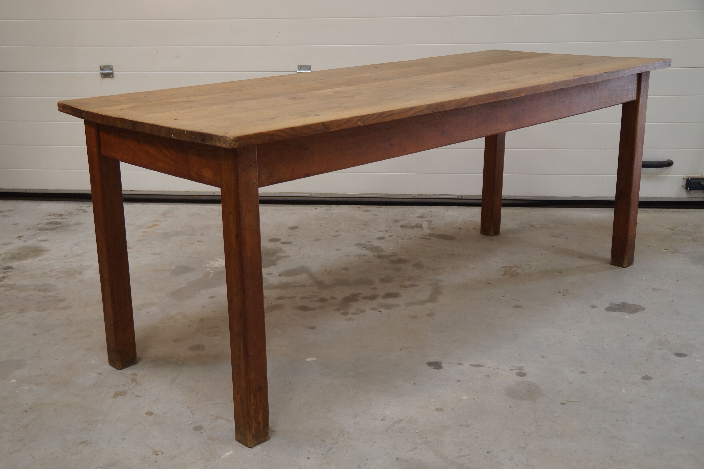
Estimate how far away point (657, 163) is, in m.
3.90
